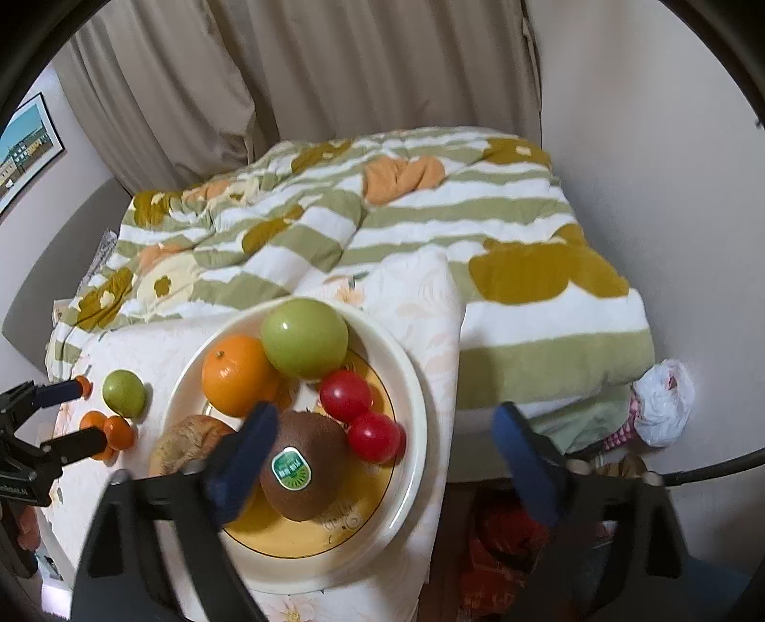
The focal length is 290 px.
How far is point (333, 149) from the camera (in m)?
0.941
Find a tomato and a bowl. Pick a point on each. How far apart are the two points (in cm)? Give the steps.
Tomato: at (373, 435), depth ≈ 13.7 cm
Bowl: at (280, 556), depth ≈ 12.9 cm
Gap across the image ≈ 10.3 cm
Depth gap = 13.7 - 12.9 = 0.8 cm
Straight-line distance = √(gap across the image² + depth gap²) = √(10.3² + 0.8²) = 10.3 cm
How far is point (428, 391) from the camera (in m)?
0.169
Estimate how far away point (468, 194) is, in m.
0.589
